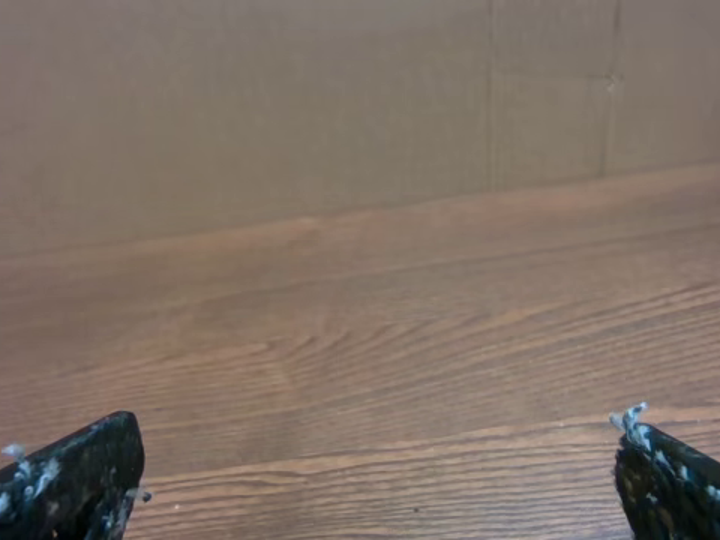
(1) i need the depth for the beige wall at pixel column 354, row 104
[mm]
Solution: Around 565 millimeters.
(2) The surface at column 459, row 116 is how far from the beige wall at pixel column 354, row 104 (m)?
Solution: I'd say 0.125 meters.
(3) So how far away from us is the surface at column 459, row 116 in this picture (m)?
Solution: Close to 0.572 meters.
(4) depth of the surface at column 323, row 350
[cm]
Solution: Its depth is about 38.7 centimeters.
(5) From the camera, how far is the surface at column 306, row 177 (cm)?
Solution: Approximately 60.8 centimeters.
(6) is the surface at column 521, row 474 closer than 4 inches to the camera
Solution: no
